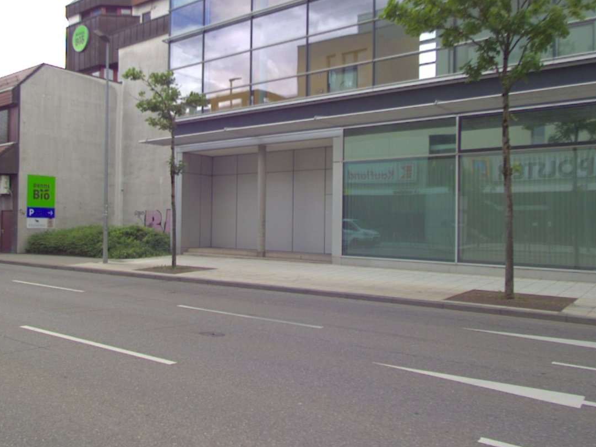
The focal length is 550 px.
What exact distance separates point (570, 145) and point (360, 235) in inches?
241

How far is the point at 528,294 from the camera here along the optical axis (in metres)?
11.2

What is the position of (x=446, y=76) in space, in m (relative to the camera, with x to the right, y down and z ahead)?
(4.13, -4.06, 16.26)

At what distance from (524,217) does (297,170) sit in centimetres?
848

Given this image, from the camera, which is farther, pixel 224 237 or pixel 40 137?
pixel 40 137

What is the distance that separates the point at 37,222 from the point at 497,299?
21.4 m

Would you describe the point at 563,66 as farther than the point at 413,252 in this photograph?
No

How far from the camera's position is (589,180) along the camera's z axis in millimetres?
14563

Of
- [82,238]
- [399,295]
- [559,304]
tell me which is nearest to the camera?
[559,304]

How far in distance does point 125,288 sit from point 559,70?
11.8 meters

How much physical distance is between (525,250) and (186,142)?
42.1 ft

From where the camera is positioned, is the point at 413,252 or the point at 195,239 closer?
the point at 413,252

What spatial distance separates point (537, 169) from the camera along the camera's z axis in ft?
49.7

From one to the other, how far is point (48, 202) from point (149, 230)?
21.5 ft

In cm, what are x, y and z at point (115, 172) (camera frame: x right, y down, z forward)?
(-994, -267, 2878)

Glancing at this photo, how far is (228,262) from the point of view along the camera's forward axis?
17612 millimetres

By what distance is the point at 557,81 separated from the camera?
13372 millimetres

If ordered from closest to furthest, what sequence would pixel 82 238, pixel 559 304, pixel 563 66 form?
pixel 559 304
pixel 563 66
pixel 82 238

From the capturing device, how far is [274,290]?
12048 mm

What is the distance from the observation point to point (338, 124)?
1809cm

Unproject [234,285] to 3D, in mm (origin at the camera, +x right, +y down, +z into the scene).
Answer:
(-1539, 1437, 13090)

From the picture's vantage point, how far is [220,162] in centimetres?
2347

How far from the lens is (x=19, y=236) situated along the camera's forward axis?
79.1 ft
